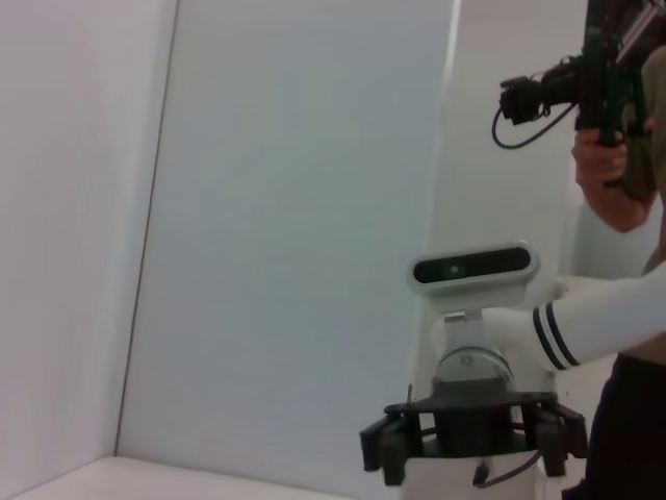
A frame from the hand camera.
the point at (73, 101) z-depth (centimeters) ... 71.5
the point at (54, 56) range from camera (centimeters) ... 68.0
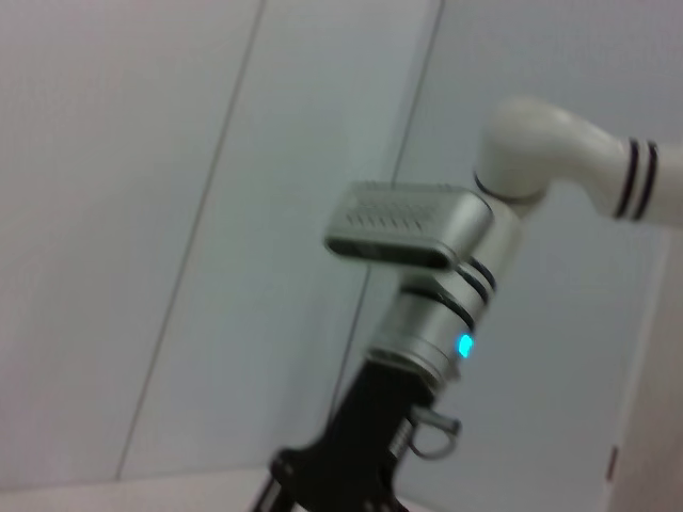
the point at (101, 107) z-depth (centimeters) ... 57.1
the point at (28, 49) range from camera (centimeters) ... 51.0
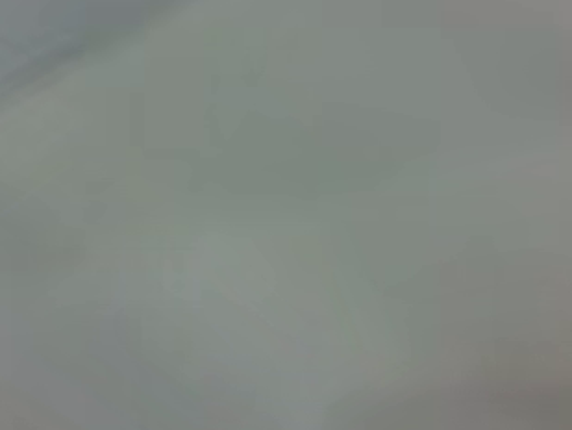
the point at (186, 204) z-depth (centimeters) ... 50.6
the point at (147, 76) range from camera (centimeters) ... 56.5
